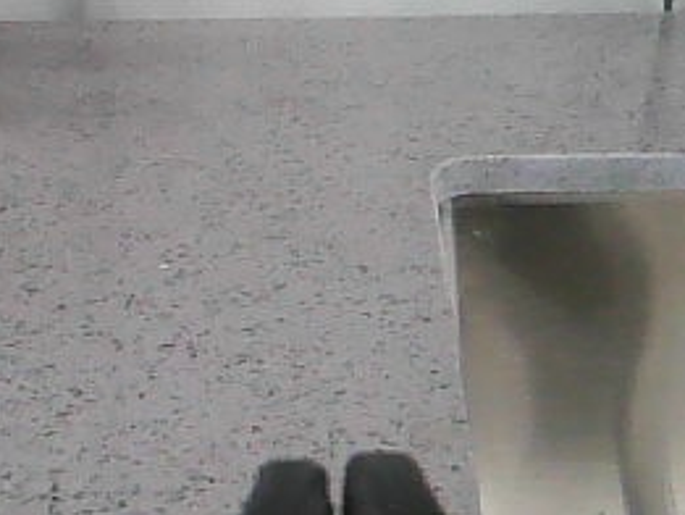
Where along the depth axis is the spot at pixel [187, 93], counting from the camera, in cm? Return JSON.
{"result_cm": 57}
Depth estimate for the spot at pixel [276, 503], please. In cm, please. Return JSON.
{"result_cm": 11}
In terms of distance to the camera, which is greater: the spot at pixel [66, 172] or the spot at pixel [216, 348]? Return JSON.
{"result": "spot at pixel [66, 172]"}
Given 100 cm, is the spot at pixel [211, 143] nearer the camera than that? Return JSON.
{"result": true}
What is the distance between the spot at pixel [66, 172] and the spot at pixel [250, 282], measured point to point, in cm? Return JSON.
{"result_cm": 12}
